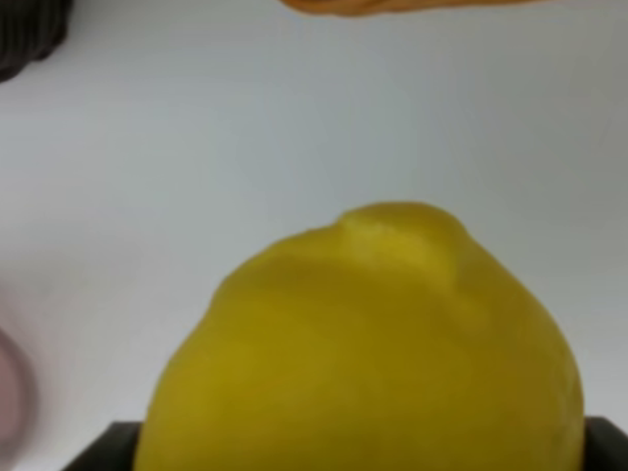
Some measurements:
**Question:** Estimate how far from the lens the spot at pixel (296, 99) is. Tell me briefly.
**Answer:** Maybe 222 millimeters.

**Question:** What's the distance from my viewpoint to the spot at pixel (515, 53)? Tell me briefly.
**Answer:** Roughly 204 millimeters from the viewpoint.

**Question:** At what distance from the camera does the spot at pixel (474, 222) appear? Tell me briefly.
**Answer:** Depth: 211 millimeters.

**Question:** Is it more than 100 millimeters from the camera to the spot at pixel (203, 94)?
**Answer:** Yes.

**Question:** Let me know the depth of the spot at pixel (85, 350). Tell me briefly.
**Answer:** Depth: 250 millimeters.

